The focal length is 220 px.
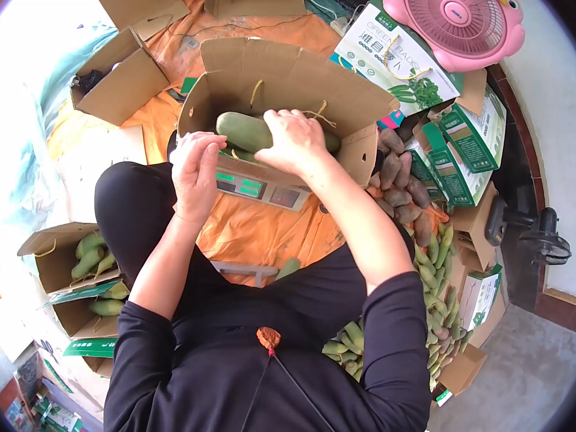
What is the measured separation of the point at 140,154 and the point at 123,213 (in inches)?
19.43

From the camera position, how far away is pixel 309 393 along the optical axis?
0.599 ft

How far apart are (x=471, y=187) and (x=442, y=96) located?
0.346 metres

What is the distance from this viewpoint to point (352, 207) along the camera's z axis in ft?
0.875

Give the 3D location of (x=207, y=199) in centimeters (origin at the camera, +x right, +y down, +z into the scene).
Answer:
(-10.5, -2.1, 27.8)

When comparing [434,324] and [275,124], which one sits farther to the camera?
[434,324]

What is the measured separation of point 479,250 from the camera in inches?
30.53

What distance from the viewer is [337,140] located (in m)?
0.550

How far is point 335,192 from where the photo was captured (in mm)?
273

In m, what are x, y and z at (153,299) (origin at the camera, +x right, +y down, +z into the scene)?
(-0.191, 0.120, 0.257)

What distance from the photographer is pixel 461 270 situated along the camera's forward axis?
0.996 m

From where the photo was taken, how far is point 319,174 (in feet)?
0.912

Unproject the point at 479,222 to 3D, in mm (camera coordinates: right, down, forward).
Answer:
(909, 32, 751)

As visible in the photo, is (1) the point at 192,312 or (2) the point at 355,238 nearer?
(2) the point at 355,238

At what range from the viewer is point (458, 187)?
642 millimetres

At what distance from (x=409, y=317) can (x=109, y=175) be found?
0.453 m

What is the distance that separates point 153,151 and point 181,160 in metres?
0.522

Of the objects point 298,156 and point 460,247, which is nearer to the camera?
point 298,156

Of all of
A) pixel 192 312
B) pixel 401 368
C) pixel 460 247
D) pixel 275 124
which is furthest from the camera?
pixel 460 247

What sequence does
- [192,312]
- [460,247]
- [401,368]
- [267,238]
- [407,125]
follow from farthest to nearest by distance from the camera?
[460,247]
[407,125]
[267,238]
[192,312]
[401,368]

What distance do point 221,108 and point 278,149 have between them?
1.033ft

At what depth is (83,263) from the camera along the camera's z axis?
0.458 meters

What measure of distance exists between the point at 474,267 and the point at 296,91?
139.1cm
